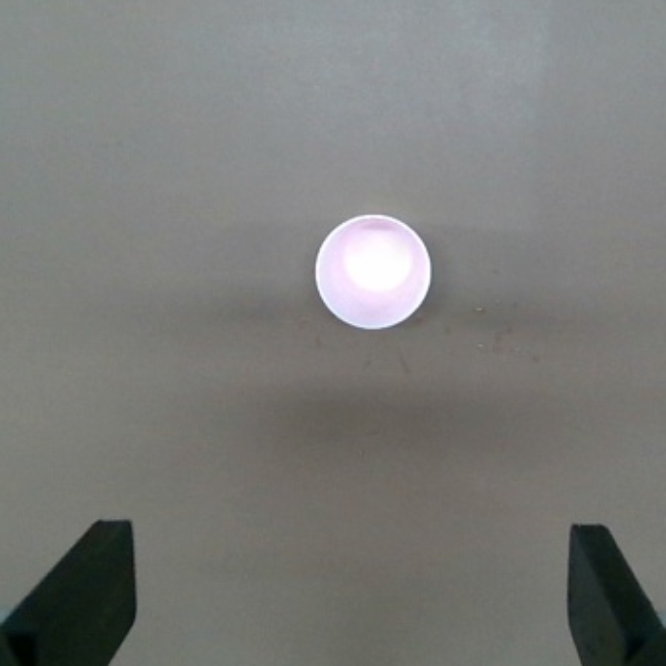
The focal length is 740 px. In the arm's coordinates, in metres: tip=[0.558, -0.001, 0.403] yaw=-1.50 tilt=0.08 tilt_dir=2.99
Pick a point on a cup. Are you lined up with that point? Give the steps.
Cup: at (373, 271)
Where the gripper would land: (397, 257)
Error right in the image ~ -0.018 m
Error up in the image ~ -0.010 m
Image right, in the arm's axes = (cos(yaw), sin(yaw)) = (cos(-1.50), sin(-1.50)) = (0.071, -0.997)
Image up, in the arm's axes = (-sin(yaw), cos(yaw)) = (0.997, 0.071)
Move = error right * image right + error up * image up = -0.018 * (0.071, -0.997) + (-0.010) * (0.997, 0.071) = (-0.011, 0.017) m
New position = tip + move = (0.558, -0.001) + (-0.011, 0.017) = (0.547, 0.016) m
Length of the move = sqrt((-0.011)**2 + 0.017**2) = 0.02025 m
Lined up (within 0.02 m)? 0.02025 >= 0.02, so no
